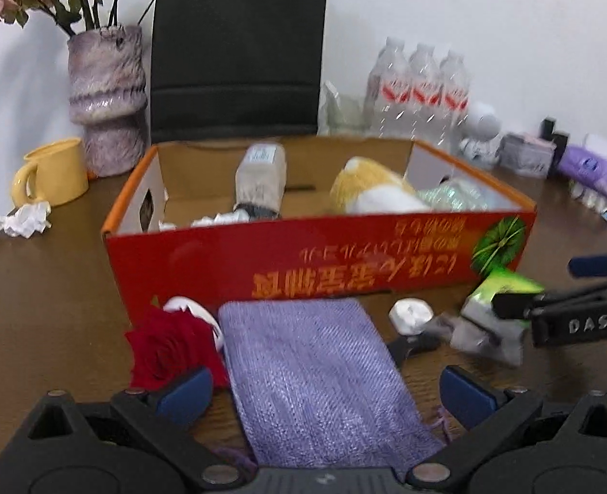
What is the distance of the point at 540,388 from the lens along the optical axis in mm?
179

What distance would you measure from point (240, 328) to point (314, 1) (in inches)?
18.31

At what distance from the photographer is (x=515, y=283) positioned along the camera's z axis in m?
0.245

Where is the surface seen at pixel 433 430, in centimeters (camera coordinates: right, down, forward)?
(6.1, 8.5, 14.5)

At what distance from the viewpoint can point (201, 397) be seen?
0.124 metres

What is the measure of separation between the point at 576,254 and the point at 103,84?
0.676m

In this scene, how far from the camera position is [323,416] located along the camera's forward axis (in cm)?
14.8

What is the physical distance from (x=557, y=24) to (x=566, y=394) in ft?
2.756

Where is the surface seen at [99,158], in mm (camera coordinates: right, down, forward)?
(-322, -145, 492)

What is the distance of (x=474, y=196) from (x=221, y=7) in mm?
425

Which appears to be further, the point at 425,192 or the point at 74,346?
the point at 425,192

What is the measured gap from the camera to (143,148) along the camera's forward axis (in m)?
0.561

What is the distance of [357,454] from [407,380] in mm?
71

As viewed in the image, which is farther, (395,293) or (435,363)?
(395,293)

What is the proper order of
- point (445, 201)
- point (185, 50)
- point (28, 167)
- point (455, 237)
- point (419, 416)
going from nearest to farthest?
point (419, 416), point (455, 237), point (445, 201), point (28, 167), point (185, 50)

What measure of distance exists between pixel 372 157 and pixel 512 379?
32.5 centimetres

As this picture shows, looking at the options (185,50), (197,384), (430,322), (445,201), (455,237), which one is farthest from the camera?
(185,50)

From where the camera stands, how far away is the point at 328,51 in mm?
577

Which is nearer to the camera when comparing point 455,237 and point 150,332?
point 150,332

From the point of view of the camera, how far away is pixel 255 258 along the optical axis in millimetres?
214

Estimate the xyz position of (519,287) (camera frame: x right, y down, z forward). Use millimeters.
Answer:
(166, 28, 240)

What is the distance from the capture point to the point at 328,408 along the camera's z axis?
0.152 meters

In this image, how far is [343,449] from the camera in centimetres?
13.3
